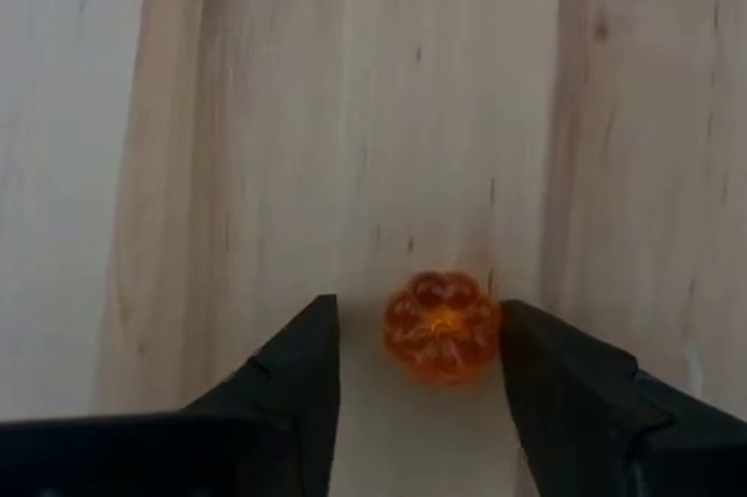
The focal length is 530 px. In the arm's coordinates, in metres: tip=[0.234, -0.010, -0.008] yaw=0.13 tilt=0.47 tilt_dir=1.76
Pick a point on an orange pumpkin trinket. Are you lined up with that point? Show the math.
Orange pumpkin trinket: pixel (439, 327)
Spot straight below the gripper: (445, 328)
Error right in the picture ≈ -0.002 m
Error up in the picture ≈ 0.000 m
Picture right, in the arm's axes = (cos(yaw), sin(yaw)) = (cos(0.13), sin(0.13)) = (0.992, 0.130)
Picture up, in the arm's axes = (-sin(yaw), cos(yaw)) = (-0.130, 0.992)
Move = error right × picture right + error up × picture up = -0.002 × (0.992, 0.130) + 0.000 × (-0.130, 0.992) = (-0.002, 0.000) m
New position = tip + move = (0.234, -0.010) + (-0.002, 0.000) = (0.232, -0.010) m
Length of the move = √((-0.002)² + 0.000²) = 0.002 m
Lined up (within 0.02 m)? 0.002 < 0.02, so yes
